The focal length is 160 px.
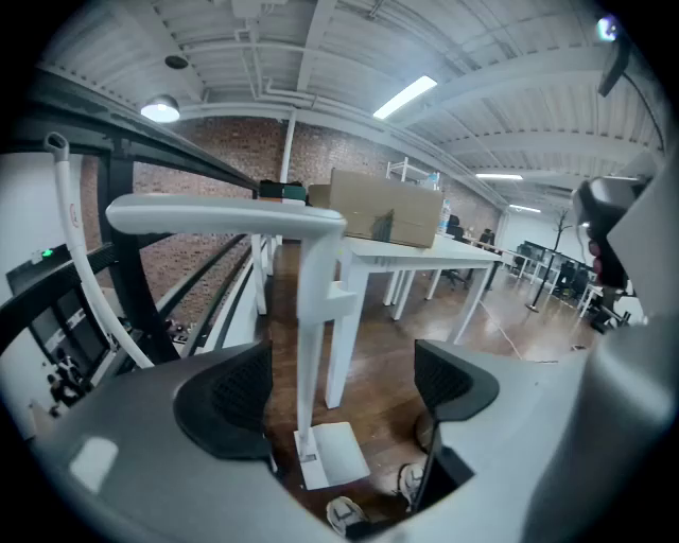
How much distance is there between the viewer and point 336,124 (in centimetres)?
260.3

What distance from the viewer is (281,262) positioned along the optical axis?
7.506ft

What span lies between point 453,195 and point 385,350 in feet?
19.463

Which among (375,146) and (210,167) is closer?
(210,167)

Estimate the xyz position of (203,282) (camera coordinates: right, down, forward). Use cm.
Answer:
(-290.5, 26.0, 277.3)

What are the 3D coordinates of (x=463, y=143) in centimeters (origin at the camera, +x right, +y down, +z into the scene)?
(317.6, -329.8, 288.7)

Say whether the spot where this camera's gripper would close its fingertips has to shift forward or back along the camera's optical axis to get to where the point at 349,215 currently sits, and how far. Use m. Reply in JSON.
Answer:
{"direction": "forward", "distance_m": 0.198}

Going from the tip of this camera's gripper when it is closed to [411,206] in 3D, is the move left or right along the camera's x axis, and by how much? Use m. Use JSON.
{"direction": "right", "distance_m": 0.135}

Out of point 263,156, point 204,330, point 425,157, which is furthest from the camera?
point 425,157

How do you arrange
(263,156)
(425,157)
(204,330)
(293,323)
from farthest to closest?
(425,157), (263,156), (293,323), (204,330)

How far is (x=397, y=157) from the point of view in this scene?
133.68 inches

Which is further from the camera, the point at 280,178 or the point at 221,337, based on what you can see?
the point at 280,178

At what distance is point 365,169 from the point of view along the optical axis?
324.3cm

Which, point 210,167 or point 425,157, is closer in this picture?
point 210,167

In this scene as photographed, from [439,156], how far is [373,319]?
5.112 m

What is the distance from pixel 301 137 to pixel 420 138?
9.885ft

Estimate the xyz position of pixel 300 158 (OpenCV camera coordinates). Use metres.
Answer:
(-0.769, -2.161, 2.675)

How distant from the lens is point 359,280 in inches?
13.58

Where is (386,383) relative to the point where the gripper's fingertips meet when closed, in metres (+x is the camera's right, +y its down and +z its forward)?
(0.256, 0.598, 0.681)

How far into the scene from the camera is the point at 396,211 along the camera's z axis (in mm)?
303

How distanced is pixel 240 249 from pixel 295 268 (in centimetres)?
163.4

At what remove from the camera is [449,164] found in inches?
154.18

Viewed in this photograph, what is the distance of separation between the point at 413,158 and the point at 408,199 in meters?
4.653

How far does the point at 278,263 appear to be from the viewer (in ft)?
7.292

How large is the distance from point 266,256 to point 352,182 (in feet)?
6.176

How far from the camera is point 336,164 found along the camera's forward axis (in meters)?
2.980

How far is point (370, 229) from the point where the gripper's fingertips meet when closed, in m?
0.254
